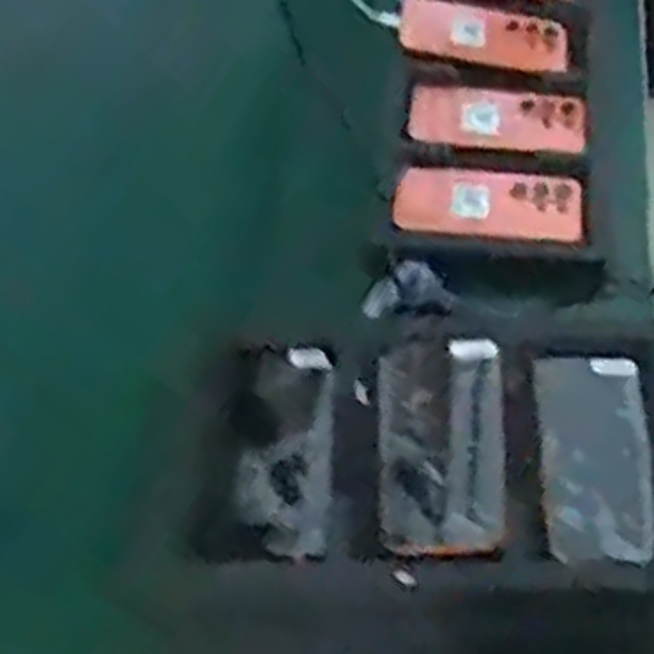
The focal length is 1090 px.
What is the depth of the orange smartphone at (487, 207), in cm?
103.0
